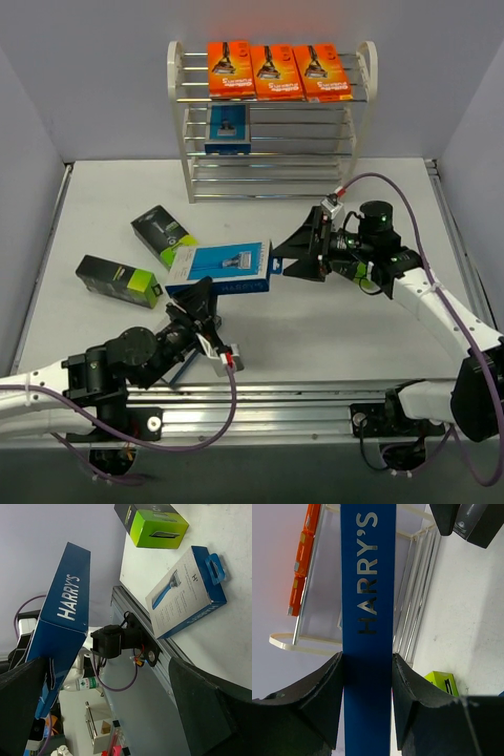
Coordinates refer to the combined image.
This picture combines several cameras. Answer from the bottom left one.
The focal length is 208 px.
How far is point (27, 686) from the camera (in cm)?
11.5
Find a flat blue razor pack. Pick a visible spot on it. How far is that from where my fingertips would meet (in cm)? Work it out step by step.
Where the fingertips would meet: pixel (103, 655), depth ≈ 14.9 cm
Flat blue razor pack: pixel (187, 590), depth ≈ 37.0 cm
Forward = object depth - fingertip depth = 37.0 - 14.9 = 22.1 cm
Right of the fingertips ≈ 14.7 cm
Down from the fingertips ≈ -8.8 cm
Total distance = sqrt(forward^2 + right^2 + down^2) = sqrt(22.1^2 + 14.7^2 + (-8.8)^2) = 28.0 cm
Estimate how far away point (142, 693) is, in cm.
66.3
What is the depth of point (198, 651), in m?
0.403
